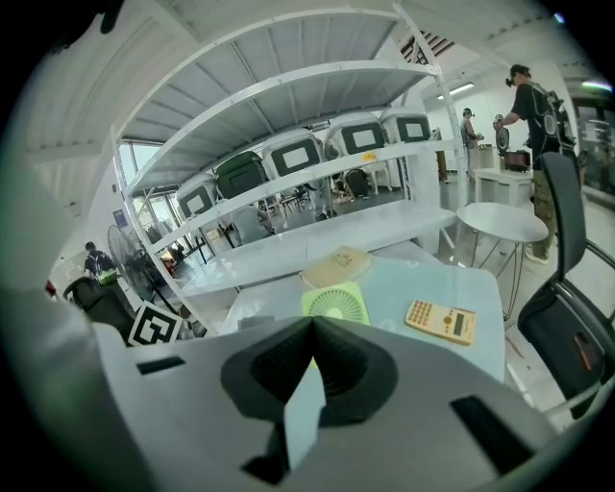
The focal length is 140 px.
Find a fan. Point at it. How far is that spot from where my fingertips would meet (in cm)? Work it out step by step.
Where the fingertips would meet: at (303, 312), depth ≈ 10.7 cm
Fan: at (336, 303), depth ≈ 29.0 cm
Forward = object depth - fingertip depth = 29.0 - 10.7 = 18.3 cm
Right of the fingertips ≈ 5.7 cm
Down from the fingertips ≈ 7.2 cm
Total distance = √(forward² + right² + down²) = √(18.3² + 5.7² + 7.2²) = 20.5 cm
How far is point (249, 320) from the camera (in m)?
0.229
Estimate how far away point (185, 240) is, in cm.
374.4
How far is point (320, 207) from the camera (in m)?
2.718
